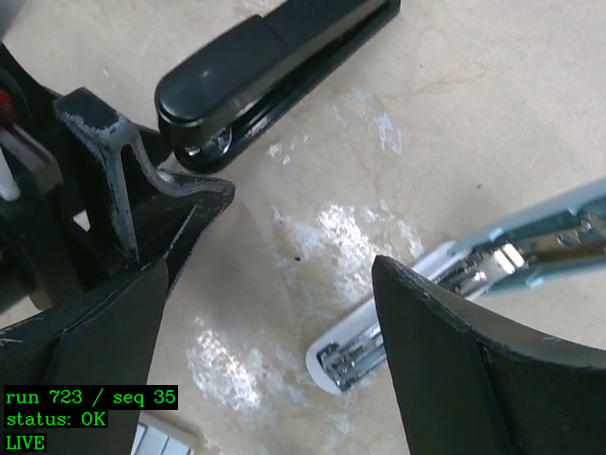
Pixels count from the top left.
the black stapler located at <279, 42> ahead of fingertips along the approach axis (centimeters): 9.9
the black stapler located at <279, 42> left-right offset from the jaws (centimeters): right 0.5
